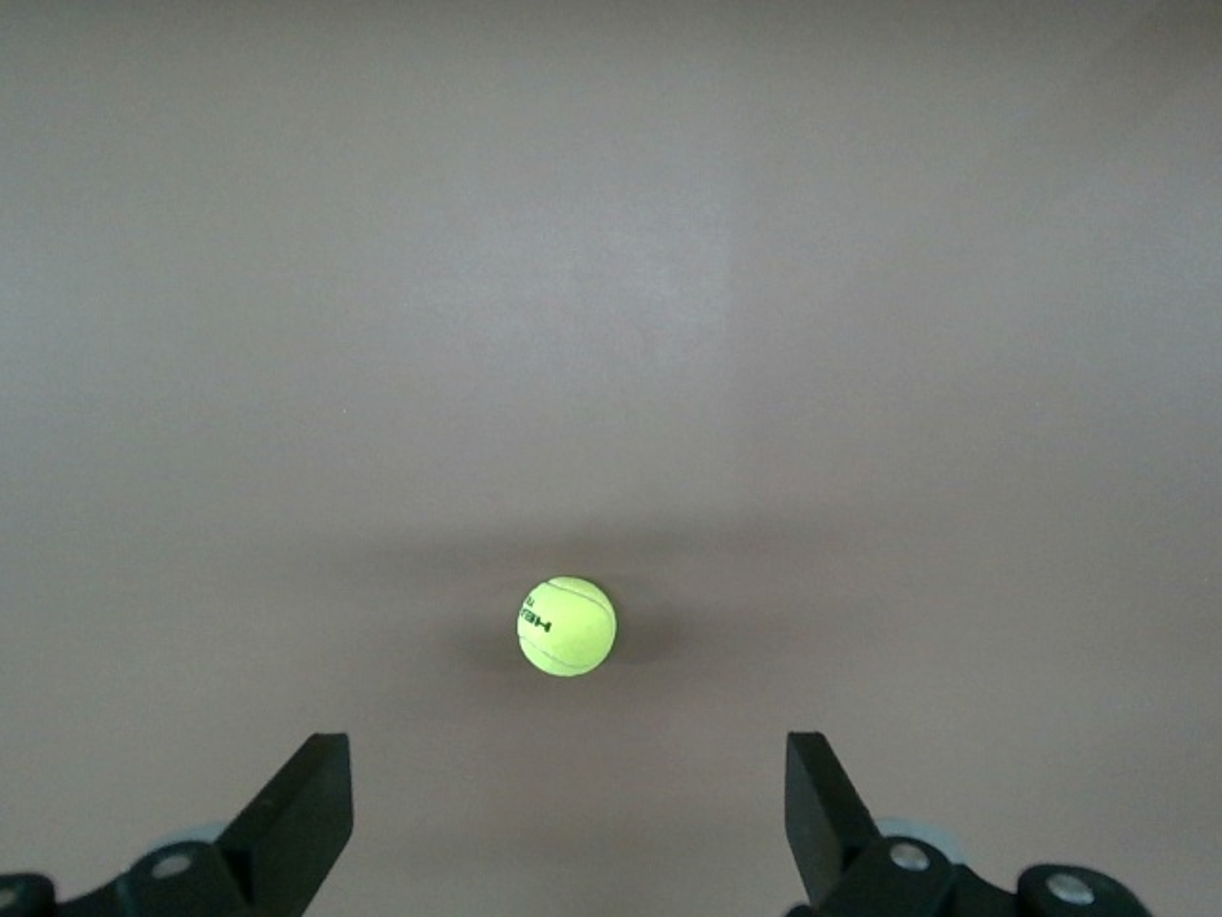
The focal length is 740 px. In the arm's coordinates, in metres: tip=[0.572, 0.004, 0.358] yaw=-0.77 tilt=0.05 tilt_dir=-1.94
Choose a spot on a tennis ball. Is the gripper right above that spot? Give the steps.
Tennis ball: pixel (566, 619)
Going straight down, the gripper lands at: (593, 487)
Offset right in the image ≈ -0.018 m
Offset up in the image ≈ -0.075 m
Image right, in the arm's axes = (cos(yaw), sin(yaw)) = (cos(-0.77), sin(-0.77)) = (0.718, -0.696)
Image up, in the arm's axes = (-sin(yaw), cos(yaw)) = (0.696, 0.718)
Move = offset right × image right + offset up × image up = -0.018 × (0.718, -0.696) + (-0.075) × (0.696, 0.718) = (-0.065, -0.041) m
Target = tip + move = (0.572, 0.004) + (-0.065, -0.041) = (0.507, -0.037) m
Distance to move = √((-0.065)² + (-0.041)²) = 0.077 m
Lined up (within 0.02 m)? 0.077 ≥ 0.02, so no
